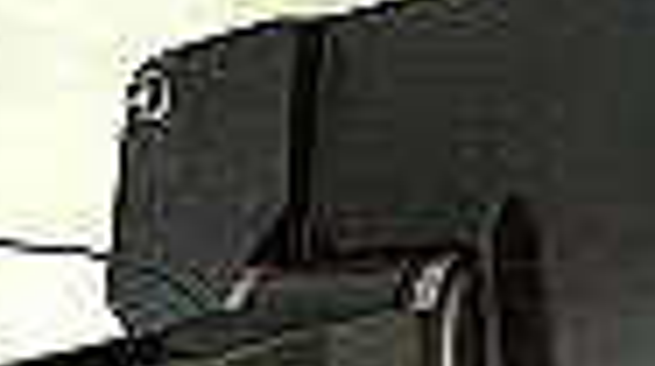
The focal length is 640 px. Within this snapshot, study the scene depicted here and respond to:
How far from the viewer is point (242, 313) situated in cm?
43.9

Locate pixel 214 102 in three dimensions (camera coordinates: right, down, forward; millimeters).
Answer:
(-111, -82, 655)

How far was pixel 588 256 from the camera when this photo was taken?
42.0 centimetres

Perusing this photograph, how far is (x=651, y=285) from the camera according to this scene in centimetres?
40.1

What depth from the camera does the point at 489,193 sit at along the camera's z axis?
0.49m

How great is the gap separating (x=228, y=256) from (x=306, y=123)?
0.14 m

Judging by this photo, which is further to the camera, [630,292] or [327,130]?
[327,130]

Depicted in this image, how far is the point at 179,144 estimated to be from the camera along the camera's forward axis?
0.67 meters

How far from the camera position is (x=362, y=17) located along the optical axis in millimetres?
627

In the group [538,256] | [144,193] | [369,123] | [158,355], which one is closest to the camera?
[158,355]

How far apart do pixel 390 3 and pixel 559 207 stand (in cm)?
28.3

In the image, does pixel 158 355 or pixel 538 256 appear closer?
pixel 158 355

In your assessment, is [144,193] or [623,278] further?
[144,193]

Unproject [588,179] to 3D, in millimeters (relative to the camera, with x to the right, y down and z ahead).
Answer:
(183, -2, 428)

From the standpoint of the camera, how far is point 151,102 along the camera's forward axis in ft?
2.27

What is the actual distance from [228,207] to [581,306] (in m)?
0.34

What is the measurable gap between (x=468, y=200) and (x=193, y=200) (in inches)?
11.18

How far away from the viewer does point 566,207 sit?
43.1 cm

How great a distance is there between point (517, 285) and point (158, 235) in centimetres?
38.0

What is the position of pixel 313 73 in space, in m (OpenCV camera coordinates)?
(-0.013, -0.108, 0.625)

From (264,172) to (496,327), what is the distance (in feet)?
0.89

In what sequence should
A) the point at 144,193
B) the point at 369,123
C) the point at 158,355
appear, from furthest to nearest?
the point at 144,193, the point at 369,123, the point at 158,355

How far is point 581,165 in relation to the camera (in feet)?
1.41
